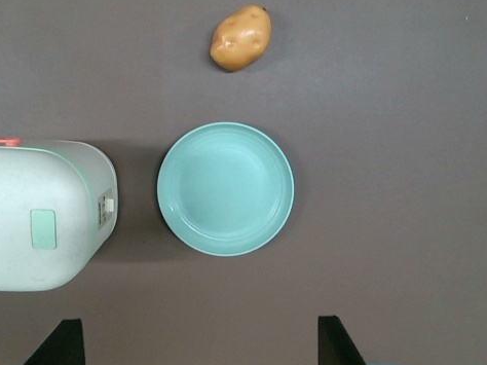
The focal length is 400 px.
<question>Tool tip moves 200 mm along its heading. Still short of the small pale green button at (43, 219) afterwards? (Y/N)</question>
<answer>Y</answer>
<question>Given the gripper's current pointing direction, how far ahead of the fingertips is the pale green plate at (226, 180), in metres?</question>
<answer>0.443 m</answer>
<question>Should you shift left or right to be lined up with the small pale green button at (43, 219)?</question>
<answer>Left</answer>
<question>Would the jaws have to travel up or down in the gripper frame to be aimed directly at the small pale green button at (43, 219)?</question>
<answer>Down</answer>
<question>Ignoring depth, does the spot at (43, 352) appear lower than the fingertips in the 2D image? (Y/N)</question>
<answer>Y</answer>
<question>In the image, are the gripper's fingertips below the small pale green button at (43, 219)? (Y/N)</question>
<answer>Y</answer>
